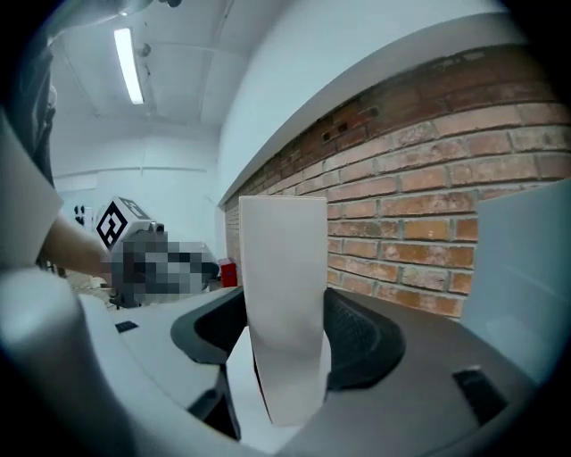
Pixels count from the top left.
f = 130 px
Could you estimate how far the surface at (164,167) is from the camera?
Approx. 181.7cm.
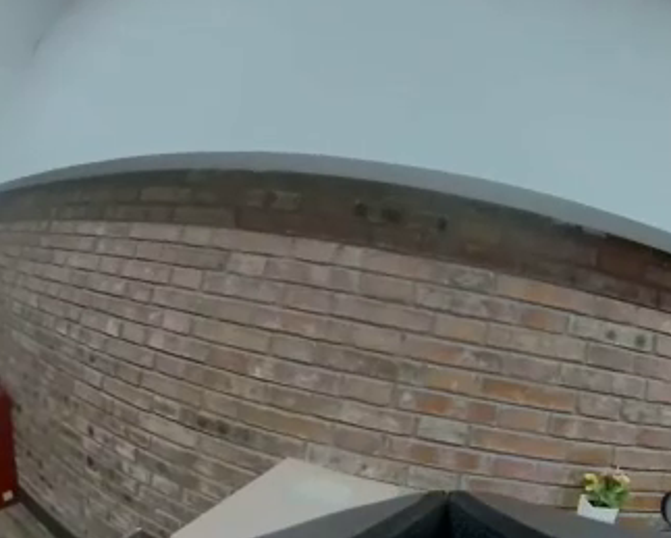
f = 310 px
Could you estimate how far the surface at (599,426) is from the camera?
Approx. 47.0cm.
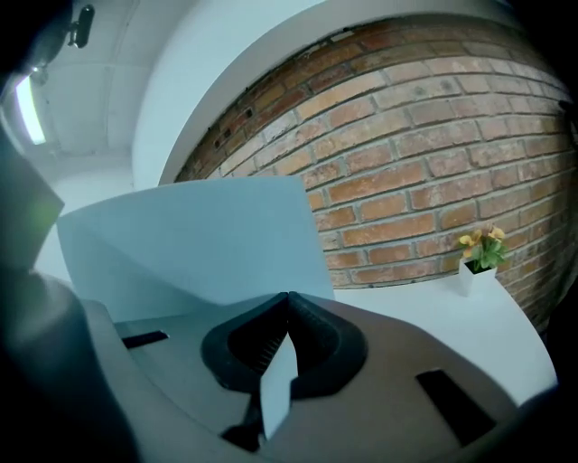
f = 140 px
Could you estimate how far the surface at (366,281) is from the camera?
Approx. 34.3cm.
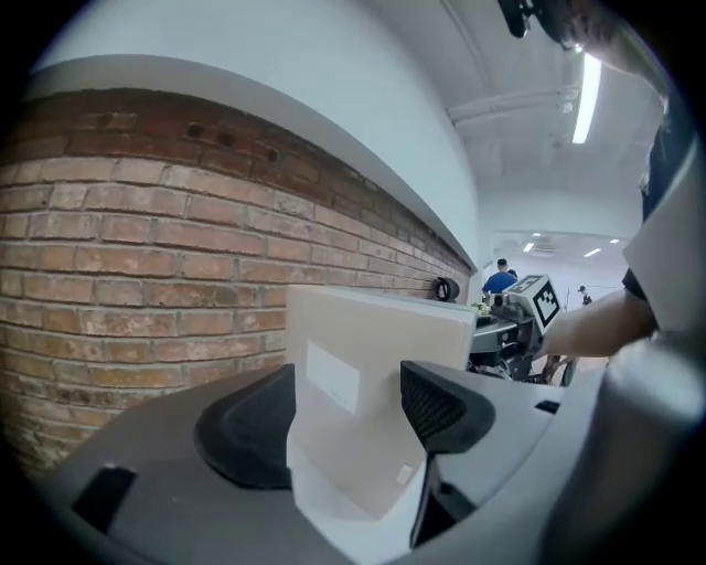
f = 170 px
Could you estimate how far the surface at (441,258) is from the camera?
Approx. 122.0cm.
